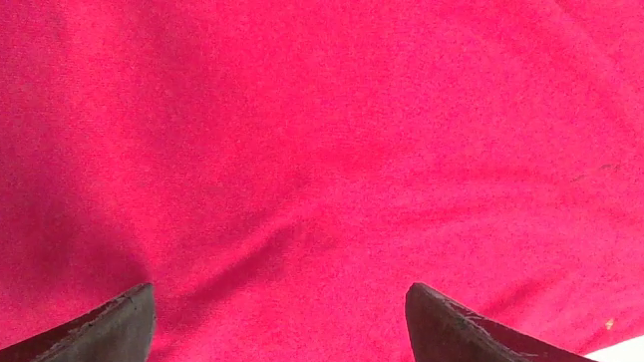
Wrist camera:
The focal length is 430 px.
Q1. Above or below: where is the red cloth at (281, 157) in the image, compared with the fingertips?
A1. above

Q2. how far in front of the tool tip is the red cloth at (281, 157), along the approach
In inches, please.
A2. 1.6

